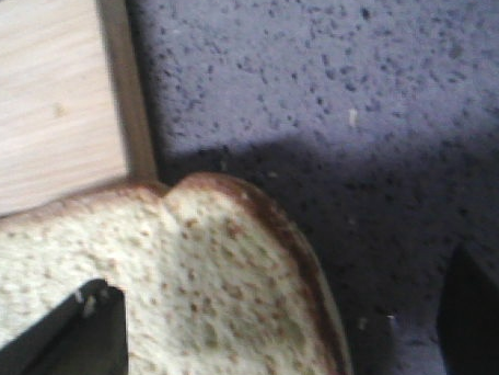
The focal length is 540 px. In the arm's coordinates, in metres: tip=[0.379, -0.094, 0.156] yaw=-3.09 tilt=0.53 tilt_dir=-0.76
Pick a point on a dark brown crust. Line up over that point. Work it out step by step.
Dark brown crust: at (314, 286)
Spot straight below the gripper: (312, 293)
Offset right in the picture ≈ 0.000 m
Offset up in the picture ≈ 0.001 m
Picture right, in the arm's axes = (cos(yaw), sin(yaw)) = (cos(-3.09), sin(-3.09)) = (-0.999, -0.052)
Picture up, in the arm's axes = (-sin(yaw), cos(yaw)) = (0.052, -0.999)
Move = offset right × picture right + offset up × picture up = 0.000 × (-0.999, -0.052) + 0.001 × (0.052, -0.999) = (0.000, -0.001) m
Goal = tip + move = (0.379, -0.094) + (0.000, -0.001) = (0.379, -0.095) m
Length of the move = √(0.000² + (-0.001)²) = 0.001 m
Already lined up (within 0.02 m)? 0.001 < 0.02, so yes
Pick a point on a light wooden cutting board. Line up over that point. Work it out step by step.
Light wooden cutting board: at (15, 102)
Spot straight below the gripper: (312, 293)
Offset right in the picture ≈ -0.109 m
Offset up in the picture ≈ 0.057 m
Picture right, in the arm's axes = (cos(yaw), sin(yaw)) = (cos(-3.09), sin(-3.09)) = (-0.999, -0.052)
Picture up, in the arm's axes = (-sin(yaw), cos(yaw)) = (0.052, -0.999)
Move = offset right × picture right + offset up × picture up = -0.109 × (-0.999, -0.052) + 0.057 × (0.052, -0.999) = (0.112, -0.051) m
Goal = tip + move = (0.379, -0.094) + (0.112, -0.051) = (0.491, -0.145) m
Length of the move = √(0.112² + (-0.051)²) = 0.123 m
Already lined up (within 0.02 m)? 0.123 ≥ 0.02, so no
